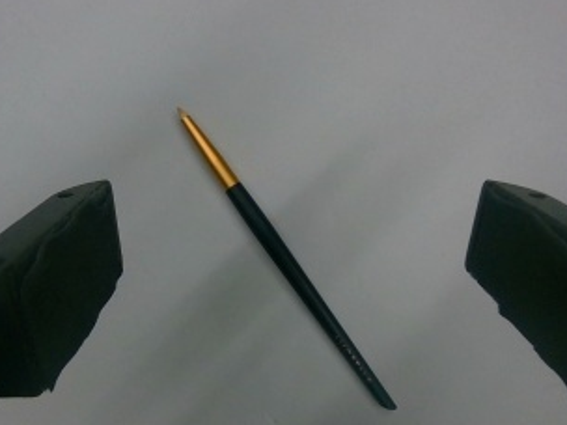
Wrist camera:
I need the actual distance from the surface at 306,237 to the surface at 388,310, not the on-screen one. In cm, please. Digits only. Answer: 4.5
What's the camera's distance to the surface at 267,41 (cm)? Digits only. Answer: 17.8
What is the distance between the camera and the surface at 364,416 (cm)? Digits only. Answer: 16.1
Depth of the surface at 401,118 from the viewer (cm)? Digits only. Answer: 18.0
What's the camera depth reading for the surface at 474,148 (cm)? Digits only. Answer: 18.1
